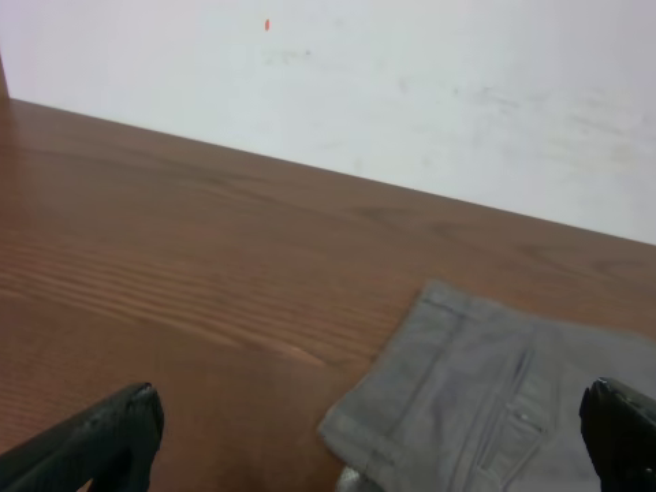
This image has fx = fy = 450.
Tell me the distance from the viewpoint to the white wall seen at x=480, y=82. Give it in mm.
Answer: approx. 509 millimeters
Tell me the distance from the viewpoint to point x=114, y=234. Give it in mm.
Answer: approx. 421 millimeters
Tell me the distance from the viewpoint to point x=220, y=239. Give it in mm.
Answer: approx. 436 millimeters
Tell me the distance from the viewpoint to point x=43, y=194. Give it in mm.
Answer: approx. 459 millimeters
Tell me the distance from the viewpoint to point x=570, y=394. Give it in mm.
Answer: approx. 325 millimeters
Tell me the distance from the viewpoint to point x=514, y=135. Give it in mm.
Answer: approx. 533 millimeters
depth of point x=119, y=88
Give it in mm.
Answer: approx. 592 millimeters
